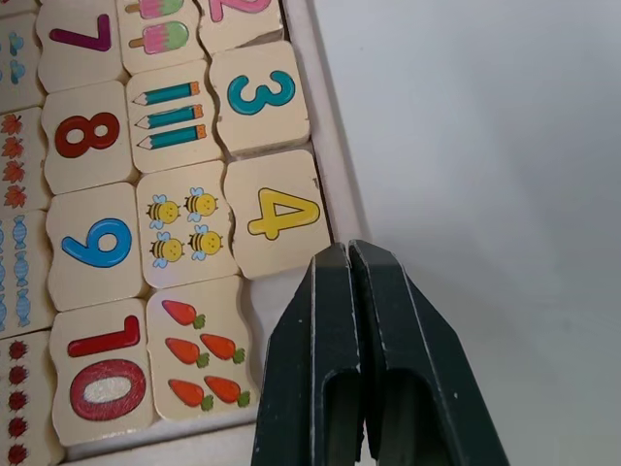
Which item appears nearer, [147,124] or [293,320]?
[293,320]

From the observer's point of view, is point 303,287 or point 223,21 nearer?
point 303,287

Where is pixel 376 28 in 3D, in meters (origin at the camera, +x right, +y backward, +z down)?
(0.024, -0.125, -0.067)

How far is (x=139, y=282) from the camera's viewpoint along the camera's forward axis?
10.9cm

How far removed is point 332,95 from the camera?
0.392ft

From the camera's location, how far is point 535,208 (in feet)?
0.36

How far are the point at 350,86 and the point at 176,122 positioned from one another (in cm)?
5.7

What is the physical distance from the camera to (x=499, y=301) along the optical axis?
104 millimetres

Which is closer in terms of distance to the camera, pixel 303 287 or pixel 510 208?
pixel 303 287

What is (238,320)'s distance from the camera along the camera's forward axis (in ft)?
0.35

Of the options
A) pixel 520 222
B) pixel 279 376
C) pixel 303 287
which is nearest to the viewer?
pixel 279 376

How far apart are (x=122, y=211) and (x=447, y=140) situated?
0.333 feet

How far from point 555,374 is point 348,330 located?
2.84 inches

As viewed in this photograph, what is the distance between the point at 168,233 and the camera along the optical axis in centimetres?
11.1

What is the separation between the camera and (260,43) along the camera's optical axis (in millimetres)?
123

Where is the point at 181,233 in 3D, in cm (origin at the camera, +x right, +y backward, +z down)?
(-3.7, -11.1, 0.1)

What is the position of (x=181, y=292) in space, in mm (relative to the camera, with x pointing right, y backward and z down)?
(-36, -107, 18)

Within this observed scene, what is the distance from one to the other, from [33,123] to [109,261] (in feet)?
0.18

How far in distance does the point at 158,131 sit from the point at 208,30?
0.04 metres

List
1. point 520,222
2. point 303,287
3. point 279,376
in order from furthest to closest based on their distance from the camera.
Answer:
point 520,222, point 303,287, point 279,376

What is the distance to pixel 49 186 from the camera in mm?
117

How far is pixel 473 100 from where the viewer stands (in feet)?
0.38
